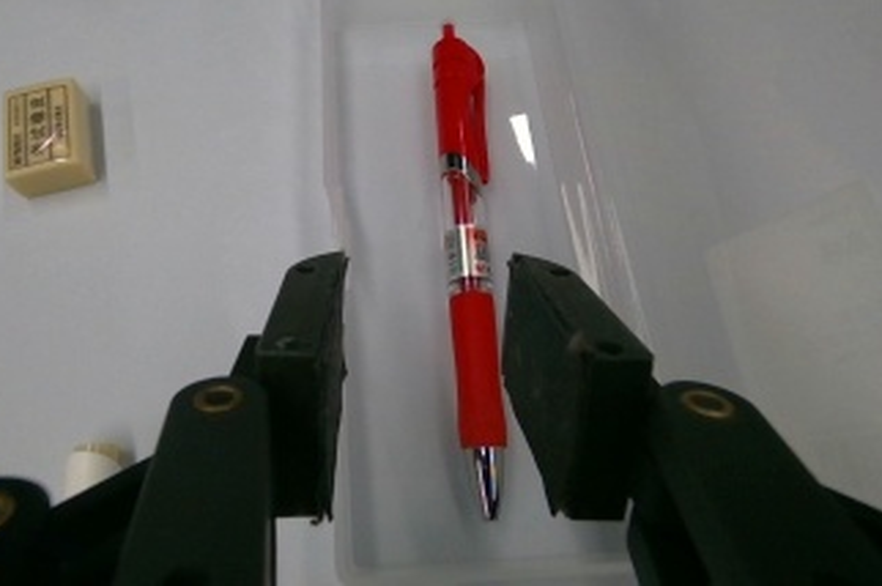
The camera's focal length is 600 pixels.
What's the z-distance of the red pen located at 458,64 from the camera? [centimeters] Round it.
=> Close to 19 centimeters.
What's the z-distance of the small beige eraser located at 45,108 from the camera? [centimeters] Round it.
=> Close to 18 centimeters.
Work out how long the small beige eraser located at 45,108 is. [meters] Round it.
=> About 0.04 meters, I think.
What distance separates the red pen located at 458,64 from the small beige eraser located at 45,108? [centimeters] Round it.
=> roughly 13 centimeters
